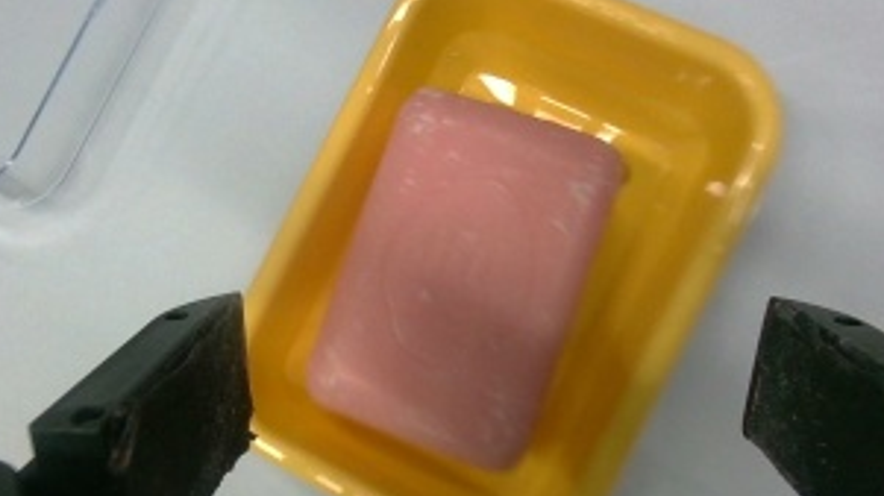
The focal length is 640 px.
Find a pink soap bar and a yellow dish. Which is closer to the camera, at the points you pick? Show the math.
Pink soap bar: at (497, 183), depth ≈ 13.9 cm
Yellow dish: at (506, 33), depth ≈ 16.3 cm
Depths: 13.9 < 16.3
Closer: pink soap bar
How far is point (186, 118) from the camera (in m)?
0.19
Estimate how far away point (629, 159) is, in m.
0.17
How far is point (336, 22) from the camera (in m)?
0.19
